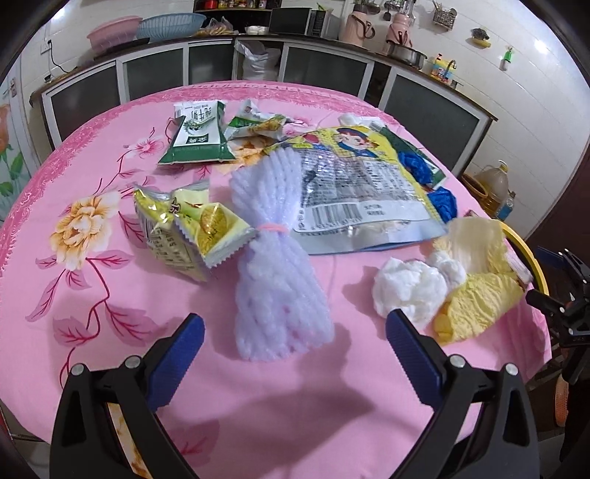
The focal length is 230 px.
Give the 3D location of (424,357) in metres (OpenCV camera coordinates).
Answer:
(0.048, 0.039, 0.067)

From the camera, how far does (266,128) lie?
0.24 m

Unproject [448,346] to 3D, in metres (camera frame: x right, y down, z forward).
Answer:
(0.116, 0.072, 0.131)

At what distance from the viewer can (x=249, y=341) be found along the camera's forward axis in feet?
0.33

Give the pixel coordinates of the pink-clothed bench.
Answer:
[92,324]

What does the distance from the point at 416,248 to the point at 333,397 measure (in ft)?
0.53

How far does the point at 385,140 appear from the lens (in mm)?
259

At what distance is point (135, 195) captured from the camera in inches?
4.68

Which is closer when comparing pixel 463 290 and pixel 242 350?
pixel 242 350

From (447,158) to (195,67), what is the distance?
5.736 feet

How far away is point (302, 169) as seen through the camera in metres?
0.20

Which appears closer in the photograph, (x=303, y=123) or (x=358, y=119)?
(x=358, y=119)

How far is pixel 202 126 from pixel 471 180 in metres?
1.73

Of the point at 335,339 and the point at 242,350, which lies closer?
the point at 242,350

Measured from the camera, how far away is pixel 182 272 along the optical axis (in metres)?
0.13

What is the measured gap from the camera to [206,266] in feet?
0.39

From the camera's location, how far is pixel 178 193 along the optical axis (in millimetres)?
137

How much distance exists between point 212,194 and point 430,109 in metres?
1.32
